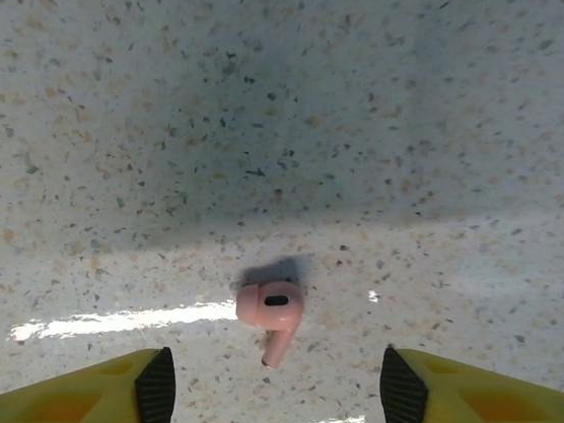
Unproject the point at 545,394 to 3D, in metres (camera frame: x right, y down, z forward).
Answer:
(0.044, 0.031, 0.067)

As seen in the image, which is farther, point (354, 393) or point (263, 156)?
point (354, 393)

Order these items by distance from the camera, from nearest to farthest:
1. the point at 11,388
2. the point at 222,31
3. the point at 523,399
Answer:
the point at 523,399
the point at 222,31
the point at 11,388

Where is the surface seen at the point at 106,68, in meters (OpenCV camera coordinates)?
(-0.048, -0.039, 0.108)

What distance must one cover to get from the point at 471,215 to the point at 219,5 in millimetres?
101

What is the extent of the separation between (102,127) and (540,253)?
14.9cm

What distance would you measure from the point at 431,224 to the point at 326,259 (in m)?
0.037

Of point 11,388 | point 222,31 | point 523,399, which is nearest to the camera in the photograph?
point 523,399

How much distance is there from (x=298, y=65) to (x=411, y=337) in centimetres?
10.1

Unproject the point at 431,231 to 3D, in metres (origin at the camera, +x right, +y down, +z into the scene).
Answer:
(0.050, 0.007, 0.133)

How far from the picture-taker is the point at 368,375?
0.146m

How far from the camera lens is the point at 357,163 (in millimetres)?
123

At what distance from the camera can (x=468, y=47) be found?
118 mm

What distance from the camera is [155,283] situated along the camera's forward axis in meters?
0.127

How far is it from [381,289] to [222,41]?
0.307ft

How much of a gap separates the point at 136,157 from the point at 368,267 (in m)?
0.082

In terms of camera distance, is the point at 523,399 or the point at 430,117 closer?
the point at 523,399

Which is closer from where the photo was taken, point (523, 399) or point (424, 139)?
point (523, 399)

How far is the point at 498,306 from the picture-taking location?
0.144 meters

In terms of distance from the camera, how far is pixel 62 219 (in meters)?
0.118

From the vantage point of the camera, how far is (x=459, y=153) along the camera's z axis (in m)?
0.126

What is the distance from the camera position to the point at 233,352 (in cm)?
13.7

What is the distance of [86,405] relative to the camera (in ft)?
0.223
